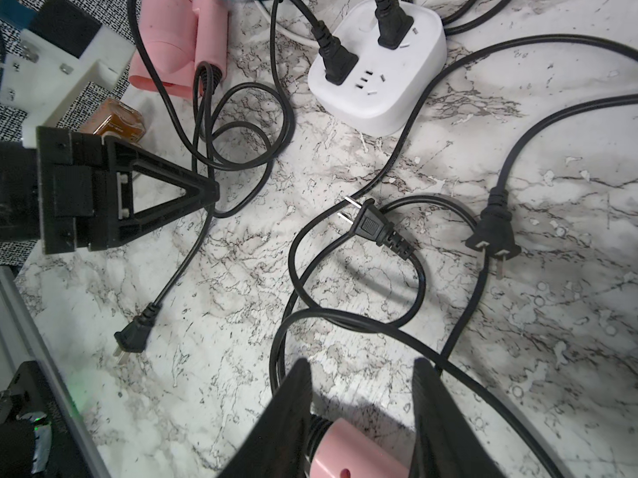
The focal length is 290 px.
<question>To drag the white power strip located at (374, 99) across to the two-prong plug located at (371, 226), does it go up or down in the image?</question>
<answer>Down</answer>
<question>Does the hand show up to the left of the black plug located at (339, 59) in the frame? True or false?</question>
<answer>False</answer>
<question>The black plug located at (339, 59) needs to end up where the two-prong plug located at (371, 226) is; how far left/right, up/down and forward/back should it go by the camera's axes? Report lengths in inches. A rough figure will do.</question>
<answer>Right: 1 inch, down: 5 inches and back: 1 inch</answer>
